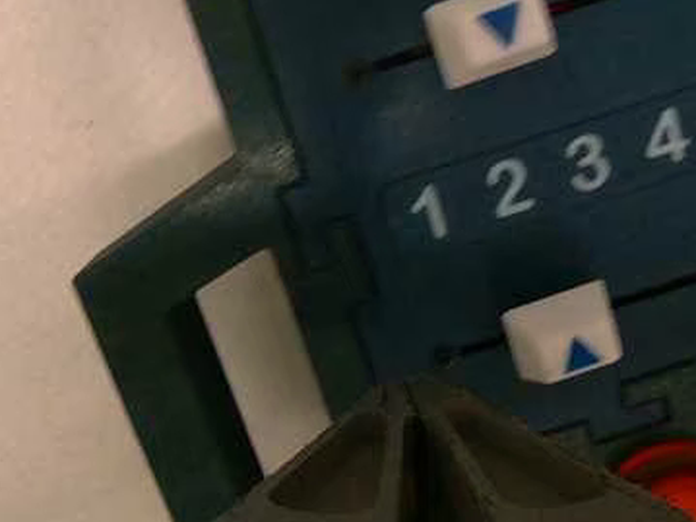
> please estimate depth for the handle
Report lengths in cm. Round it.
Approx. 15 centimeters.
> How far away does the twin white slider at (489, 28) sit from the point where this was shot? Report lengths in cm. Round it.
Approx. 13 centimeters.
> Estimate the bottom slider at (561, 332)'s real width, not how big it looks in the image. Report lengths in cm. Round it.
Approx. 2 centimeters.
